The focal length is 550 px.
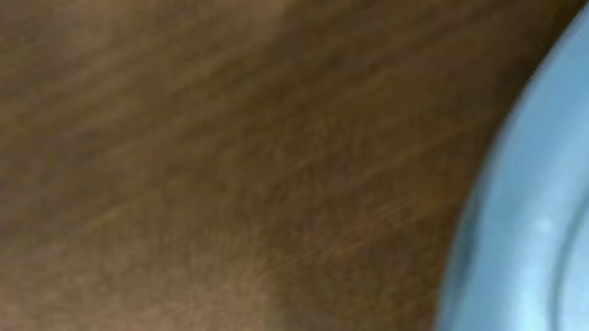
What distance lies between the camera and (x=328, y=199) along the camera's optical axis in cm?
13.7

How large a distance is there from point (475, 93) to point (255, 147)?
0.056 m

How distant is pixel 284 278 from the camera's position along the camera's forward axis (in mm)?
139

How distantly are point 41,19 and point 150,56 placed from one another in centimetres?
2.6

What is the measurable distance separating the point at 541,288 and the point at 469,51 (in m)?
0.064

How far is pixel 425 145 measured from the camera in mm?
135

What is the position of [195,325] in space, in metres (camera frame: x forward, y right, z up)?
(0.141, -0.025, -0.041)

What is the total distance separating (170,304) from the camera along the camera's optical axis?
141mm

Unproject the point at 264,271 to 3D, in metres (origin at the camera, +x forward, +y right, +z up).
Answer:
(0.139, -0.007, -0.027)

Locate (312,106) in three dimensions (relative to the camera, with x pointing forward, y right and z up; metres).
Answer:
(0.135, 0.005, 0.014)

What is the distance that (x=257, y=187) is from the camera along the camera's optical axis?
137mm

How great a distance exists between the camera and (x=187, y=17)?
135 mm

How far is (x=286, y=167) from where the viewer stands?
137 mm

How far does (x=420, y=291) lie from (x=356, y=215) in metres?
0.026

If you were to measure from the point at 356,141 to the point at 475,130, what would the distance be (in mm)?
30

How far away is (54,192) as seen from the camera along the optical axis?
5.49 inches

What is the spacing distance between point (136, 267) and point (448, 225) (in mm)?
79

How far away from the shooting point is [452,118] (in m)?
0.134
